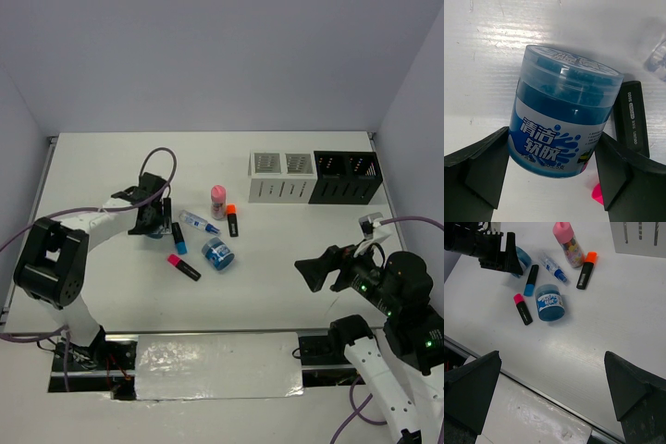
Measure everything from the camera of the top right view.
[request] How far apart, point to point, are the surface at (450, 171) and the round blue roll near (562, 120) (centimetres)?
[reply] 5.7 cm
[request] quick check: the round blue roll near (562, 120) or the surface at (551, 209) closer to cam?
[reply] That would be the round blue roll near (562, 120).
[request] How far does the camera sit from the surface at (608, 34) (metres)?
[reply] I'd estimate 0.137 m.
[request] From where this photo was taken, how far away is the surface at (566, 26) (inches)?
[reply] Roughly 5.4 in from the viewpoint.
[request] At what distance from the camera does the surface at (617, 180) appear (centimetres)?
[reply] It's about 8.6 cm away.
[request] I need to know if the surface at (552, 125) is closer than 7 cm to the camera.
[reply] No
